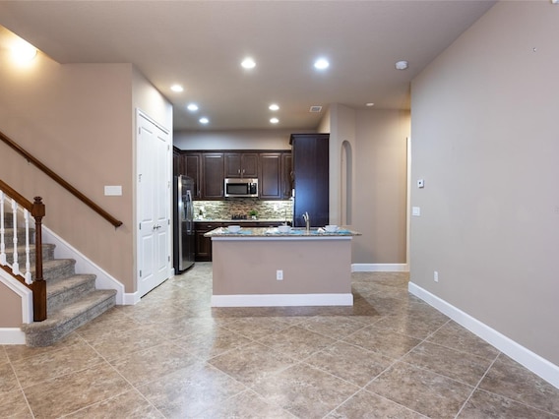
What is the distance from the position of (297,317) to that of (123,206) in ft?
8.26

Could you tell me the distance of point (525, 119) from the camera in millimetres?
2294

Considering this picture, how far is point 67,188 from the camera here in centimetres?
350

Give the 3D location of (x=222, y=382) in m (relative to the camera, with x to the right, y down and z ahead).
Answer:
(-0.39, 1.20, 2.03)

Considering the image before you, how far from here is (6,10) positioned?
2595mm

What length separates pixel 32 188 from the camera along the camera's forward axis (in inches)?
140

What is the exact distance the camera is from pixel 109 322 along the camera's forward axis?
3087mm

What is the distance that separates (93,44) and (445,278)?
4.68 m

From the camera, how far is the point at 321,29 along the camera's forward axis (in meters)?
2.93

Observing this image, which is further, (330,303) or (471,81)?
(330,303)

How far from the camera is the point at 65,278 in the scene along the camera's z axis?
133 inches

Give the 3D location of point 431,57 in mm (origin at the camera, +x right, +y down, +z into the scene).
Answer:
(1795, -1796, 3486)

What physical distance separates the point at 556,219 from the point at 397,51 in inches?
92.9

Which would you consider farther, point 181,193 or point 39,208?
point 181,193

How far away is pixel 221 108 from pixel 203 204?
245 centimetres

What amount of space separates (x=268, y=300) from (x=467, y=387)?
2.15m

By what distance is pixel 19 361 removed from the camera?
2.29m

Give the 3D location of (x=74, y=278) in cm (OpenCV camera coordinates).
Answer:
(-240, 81, 339)

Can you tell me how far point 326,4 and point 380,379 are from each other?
9.99 ft

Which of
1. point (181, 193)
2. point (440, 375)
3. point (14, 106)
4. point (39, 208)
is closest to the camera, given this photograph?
point (440, 375)

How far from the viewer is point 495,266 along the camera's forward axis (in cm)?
261

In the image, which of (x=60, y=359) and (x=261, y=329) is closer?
(x=60, y=359)

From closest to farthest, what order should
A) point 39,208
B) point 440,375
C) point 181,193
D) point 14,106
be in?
point 440,375, point 39,208, point 14,106, point 181,193
